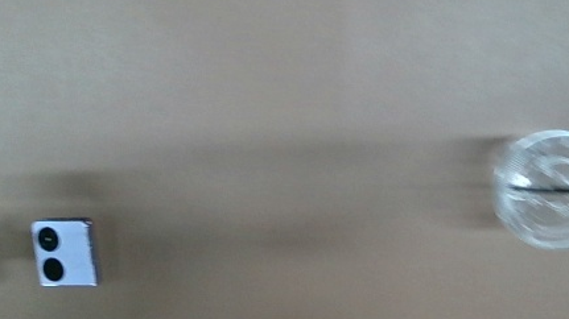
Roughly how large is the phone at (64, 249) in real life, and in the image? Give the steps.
Actual size ≈ 8.6 cm
Edges: (61, 218), (68, 285)
Size in the image = √((68 - 61)² + (285 - 218)²) = 67 px
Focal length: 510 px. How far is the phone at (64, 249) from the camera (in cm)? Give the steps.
Distance = focal length · actual size / size in the image = 510 · 8.6 / 67 = 65.5 cm
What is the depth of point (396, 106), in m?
0.554
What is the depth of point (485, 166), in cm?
55.1
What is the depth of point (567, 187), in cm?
40.5
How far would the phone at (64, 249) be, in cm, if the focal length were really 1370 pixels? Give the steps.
Distance = focal length · actual size / size in the image = 1370 · 8.6 / 67 = 175.9 cm
